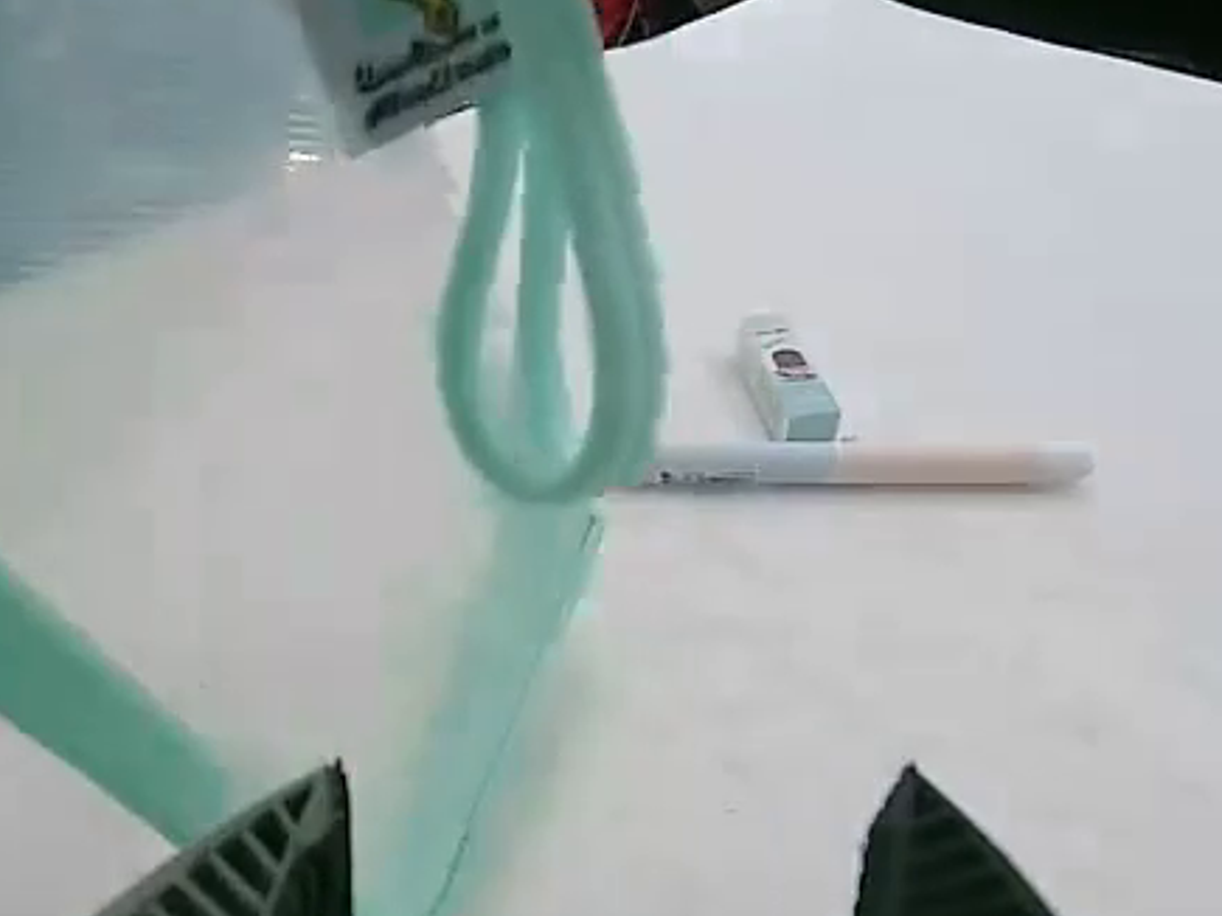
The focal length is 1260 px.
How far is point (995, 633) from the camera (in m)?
0.327
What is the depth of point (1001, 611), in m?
0.333
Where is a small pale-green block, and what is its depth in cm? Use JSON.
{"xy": [790, 383], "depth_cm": 39.6}
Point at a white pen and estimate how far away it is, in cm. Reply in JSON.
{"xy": [861, 467], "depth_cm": 37.4}
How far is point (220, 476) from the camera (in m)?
0.401
